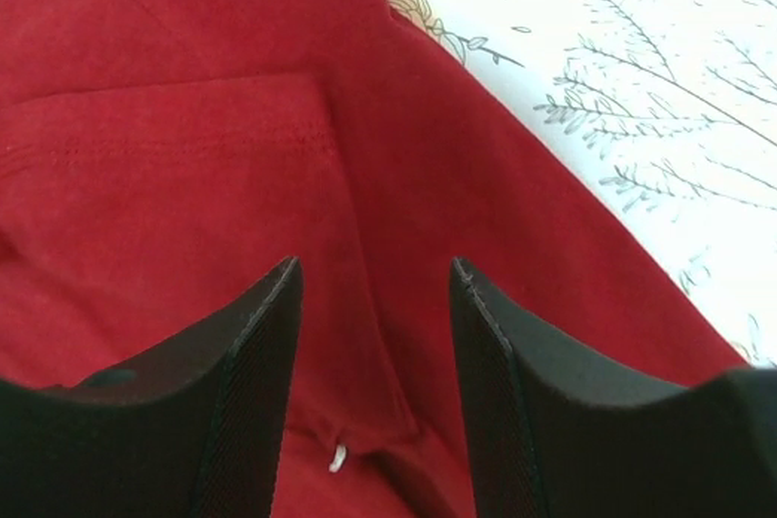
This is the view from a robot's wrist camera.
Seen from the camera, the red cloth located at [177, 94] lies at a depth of 0.188 meters.
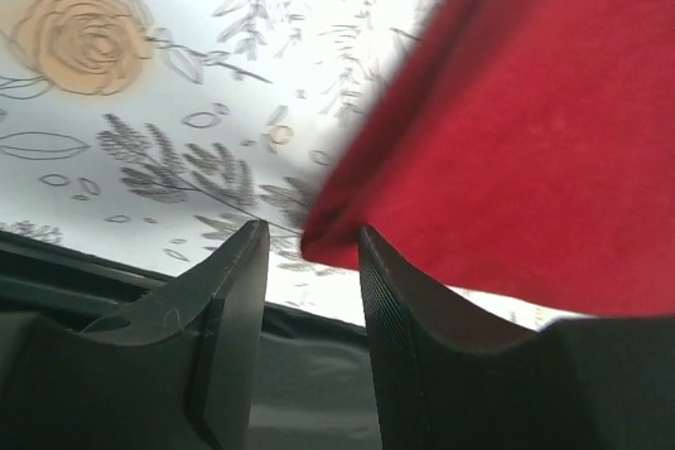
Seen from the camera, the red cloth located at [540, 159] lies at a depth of 0.168 meters.
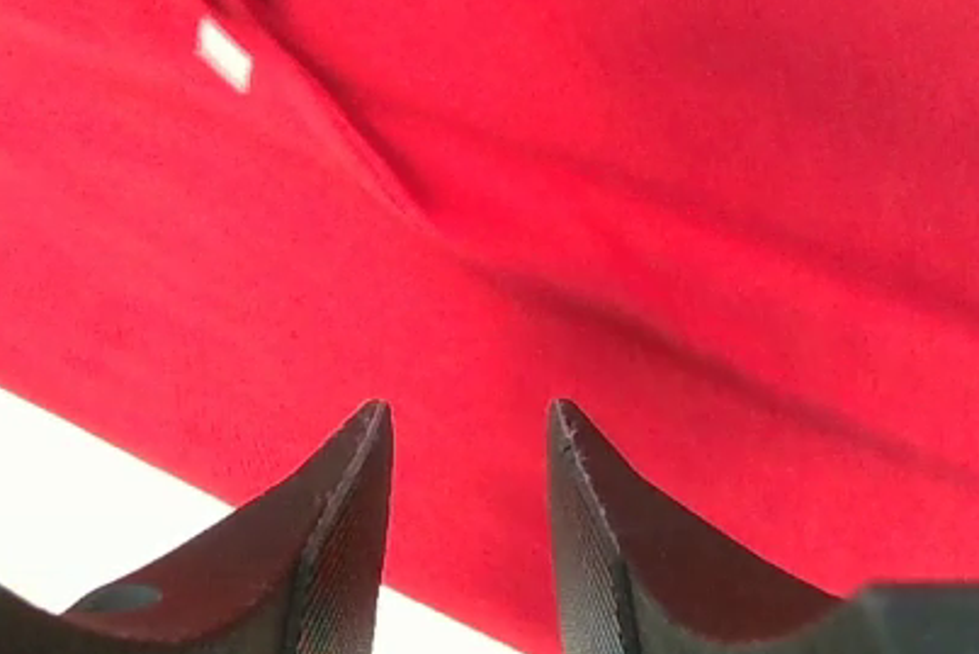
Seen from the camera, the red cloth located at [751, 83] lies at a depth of 0.168 meters.
